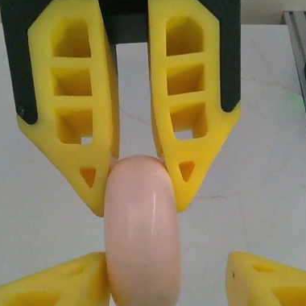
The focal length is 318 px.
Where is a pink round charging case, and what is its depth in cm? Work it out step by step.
Position in the image: (142, 236)
Opposite edges: (104, 239), (179, 236)
Size in the image = √((179 - 104)² + (239 - 236)²) = 75 px
Physical size ≈ 1.9 cm
Distance = focal length · physical size / size in the image = 318 · 1.9 / 75 = 8.1 cm
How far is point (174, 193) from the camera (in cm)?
9.4
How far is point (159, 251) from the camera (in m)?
0.077
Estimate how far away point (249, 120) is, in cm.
45.0
